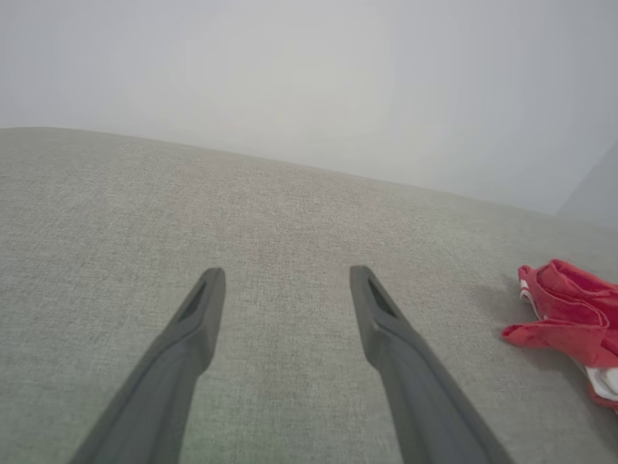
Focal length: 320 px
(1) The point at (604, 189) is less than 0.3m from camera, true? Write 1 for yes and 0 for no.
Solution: 0
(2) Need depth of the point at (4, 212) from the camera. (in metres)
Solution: About 0.224m.
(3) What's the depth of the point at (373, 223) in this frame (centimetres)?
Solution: About 30.9cm.
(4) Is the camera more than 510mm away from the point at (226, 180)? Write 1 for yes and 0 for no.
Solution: 0
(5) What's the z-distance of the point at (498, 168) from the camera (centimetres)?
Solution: About 64.5cm.
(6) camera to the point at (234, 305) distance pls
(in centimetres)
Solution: About 19.9cm.
